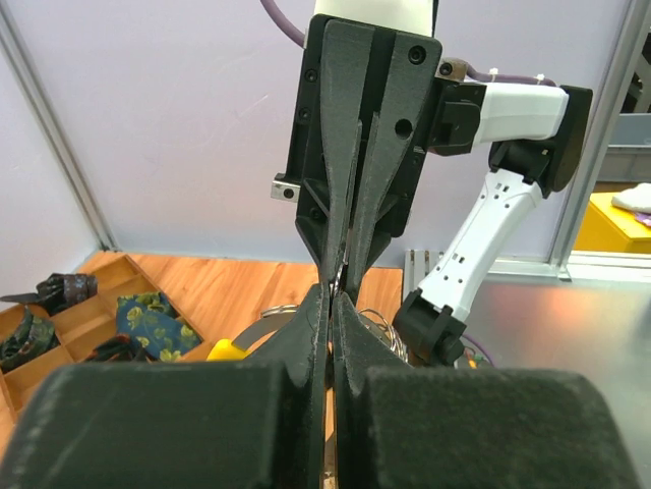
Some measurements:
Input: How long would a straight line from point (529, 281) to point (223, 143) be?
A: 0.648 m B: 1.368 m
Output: A
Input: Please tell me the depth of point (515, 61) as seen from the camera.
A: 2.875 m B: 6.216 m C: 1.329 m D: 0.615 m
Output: D
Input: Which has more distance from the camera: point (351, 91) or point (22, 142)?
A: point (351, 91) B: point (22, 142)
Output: B
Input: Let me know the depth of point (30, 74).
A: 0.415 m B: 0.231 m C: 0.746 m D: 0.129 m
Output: C
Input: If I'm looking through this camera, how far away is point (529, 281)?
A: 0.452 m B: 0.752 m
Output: B
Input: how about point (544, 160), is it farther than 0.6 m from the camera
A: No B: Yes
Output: A
